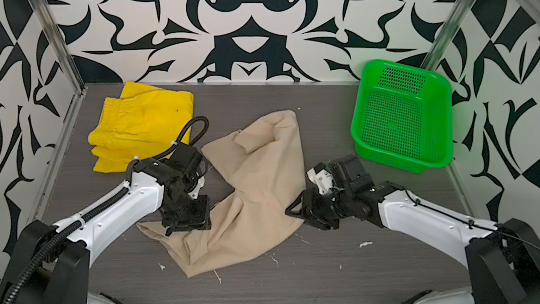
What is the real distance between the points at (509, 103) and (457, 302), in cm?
57.8
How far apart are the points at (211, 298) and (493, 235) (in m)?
0.575
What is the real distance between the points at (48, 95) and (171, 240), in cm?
61.8
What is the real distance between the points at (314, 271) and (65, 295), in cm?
59.8
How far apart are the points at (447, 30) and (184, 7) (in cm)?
81.0
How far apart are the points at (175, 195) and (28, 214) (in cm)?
57.9
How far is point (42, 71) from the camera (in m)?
1.071
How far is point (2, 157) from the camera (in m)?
0.887
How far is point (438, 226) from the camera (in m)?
0.530
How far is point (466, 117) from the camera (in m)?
1.031
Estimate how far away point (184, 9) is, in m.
1.073
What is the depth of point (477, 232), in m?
0.486
